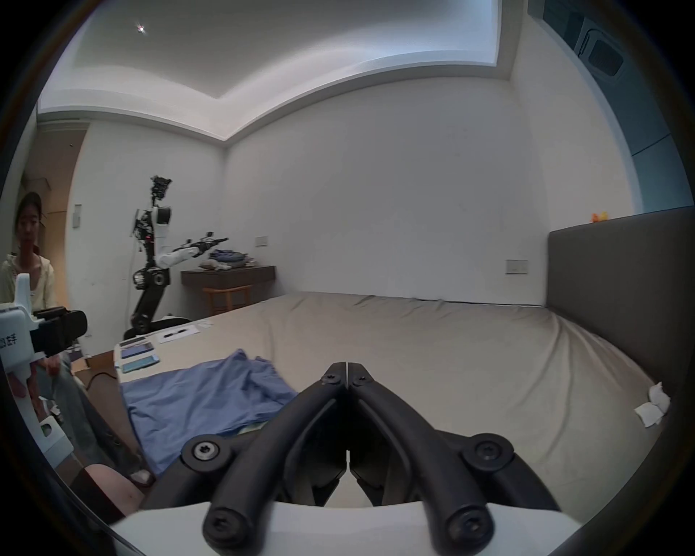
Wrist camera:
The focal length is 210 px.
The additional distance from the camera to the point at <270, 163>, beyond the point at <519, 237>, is 75.5 cm.
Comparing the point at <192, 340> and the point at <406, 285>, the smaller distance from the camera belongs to the point at <192, 340>.
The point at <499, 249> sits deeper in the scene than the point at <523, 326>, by 40.0 cm.
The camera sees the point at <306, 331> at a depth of 87.4 cm.
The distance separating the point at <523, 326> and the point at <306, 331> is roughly 102.8 cm.
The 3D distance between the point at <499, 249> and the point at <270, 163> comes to 215.4 cm.
